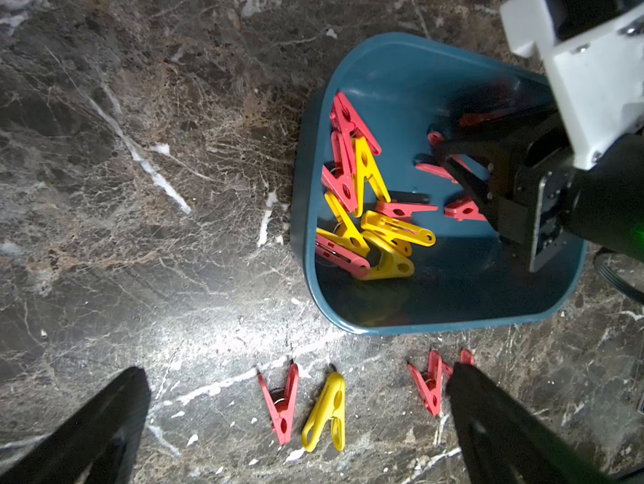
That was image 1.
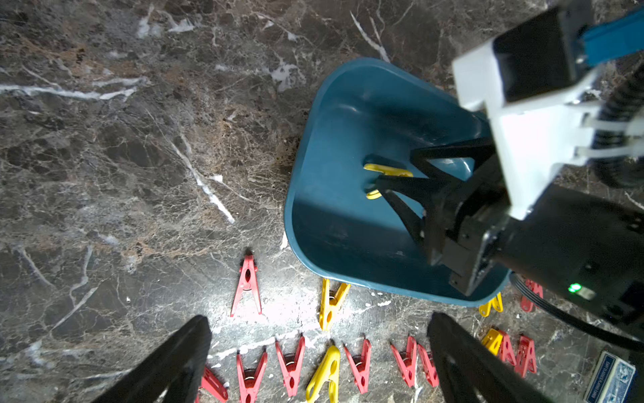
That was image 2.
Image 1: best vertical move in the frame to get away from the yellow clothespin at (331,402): up
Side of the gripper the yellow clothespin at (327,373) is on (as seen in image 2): right
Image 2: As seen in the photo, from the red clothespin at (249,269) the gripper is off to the right.
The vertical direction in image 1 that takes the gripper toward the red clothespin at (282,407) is down.
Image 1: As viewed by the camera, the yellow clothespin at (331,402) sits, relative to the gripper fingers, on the right.
